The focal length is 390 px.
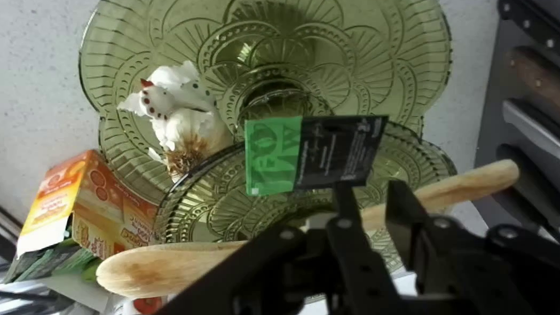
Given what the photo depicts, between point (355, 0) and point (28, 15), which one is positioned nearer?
point (355, 0)

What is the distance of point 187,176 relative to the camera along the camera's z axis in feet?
0.73

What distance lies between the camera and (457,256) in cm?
10.8

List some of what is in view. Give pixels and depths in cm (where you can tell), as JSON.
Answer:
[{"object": "packet", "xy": [326, 151], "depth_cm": 22.1}, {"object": "wooden utensil", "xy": [172, 269]}, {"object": "olive-green glass stand", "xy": [220, 215]}]

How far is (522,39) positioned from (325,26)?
0.739ft

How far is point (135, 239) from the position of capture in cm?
48.4

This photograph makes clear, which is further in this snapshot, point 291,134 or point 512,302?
point 291,134

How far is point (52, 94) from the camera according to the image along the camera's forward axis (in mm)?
431

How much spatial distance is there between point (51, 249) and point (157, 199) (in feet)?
0.38

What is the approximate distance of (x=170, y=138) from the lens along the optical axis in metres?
0.27

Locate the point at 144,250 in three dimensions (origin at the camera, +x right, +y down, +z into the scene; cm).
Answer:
(-8.8, 6.1, 25.7)

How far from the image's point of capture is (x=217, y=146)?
282 millimetres

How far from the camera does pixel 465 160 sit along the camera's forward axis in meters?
0.59

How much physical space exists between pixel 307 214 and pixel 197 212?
7.1 cm

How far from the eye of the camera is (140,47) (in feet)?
0.97

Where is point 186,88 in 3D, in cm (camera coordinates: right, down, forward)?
(-7.0, -5.2, 29.8)

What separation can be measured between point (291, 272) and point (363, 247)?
2.4 cm

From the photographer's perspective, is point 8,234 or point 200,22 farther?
point 8,234
